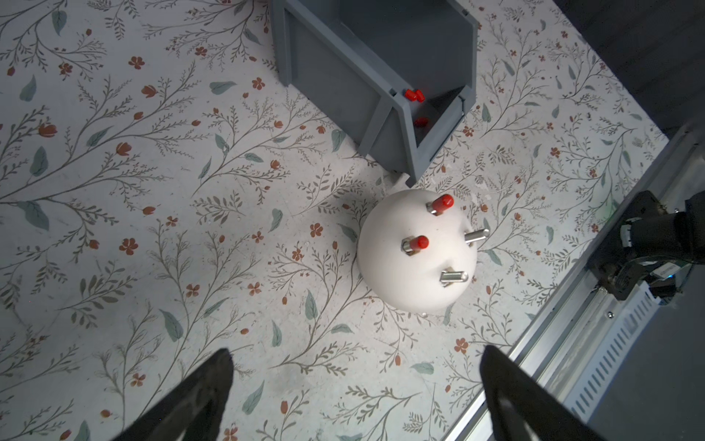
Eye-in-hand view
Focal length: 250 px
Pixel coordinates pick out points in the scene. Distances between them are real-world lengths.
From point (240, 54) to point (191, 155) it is 150 millimetres.
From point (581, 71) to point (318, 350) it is 660 millimetres.
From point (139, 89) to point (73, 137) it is 86 millimetres.
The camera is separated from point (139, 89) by 300 millimetres.
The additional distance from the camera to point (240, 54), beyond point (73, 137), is 63 millimetres.
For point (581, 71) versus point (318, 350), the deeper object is point (581, 71).
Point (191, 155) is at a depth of 296 millimetres.
